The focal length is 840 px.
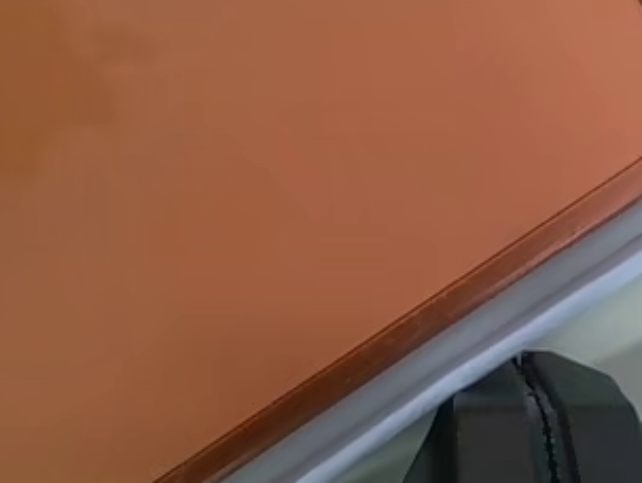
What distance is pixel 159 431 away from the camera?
8.3 cm

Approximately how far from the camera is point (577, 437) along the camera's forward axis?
0.070 metres

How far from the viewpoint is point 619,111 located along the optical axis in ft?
0.278

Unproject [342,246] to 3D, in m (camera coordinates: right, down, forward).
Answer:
(0.002, 0.001, 0.083)

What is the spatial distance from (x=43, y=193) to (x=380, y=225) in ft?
0.104

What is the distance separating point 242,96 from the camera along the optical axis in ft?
0.276

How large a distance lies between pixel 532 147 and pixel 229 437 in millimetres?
42

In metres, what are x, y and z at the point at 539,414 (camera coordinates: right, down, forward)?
(0.020, 0.016, 0.076)

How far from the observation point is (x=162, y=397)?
0.083 metres

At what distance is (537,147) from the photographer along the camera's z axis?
84 mm

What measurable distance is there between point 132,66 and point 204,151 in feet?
0.034

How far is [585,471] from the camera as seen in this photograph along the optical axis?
0.217ft

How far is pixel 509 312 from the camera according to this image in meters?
0.085

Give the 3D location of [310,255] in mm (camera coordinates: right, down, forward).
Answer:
(-1, 1, 83)

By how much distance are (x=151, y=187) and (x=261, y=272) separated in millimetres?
13

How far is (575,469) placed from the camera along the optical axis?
0.220 ft
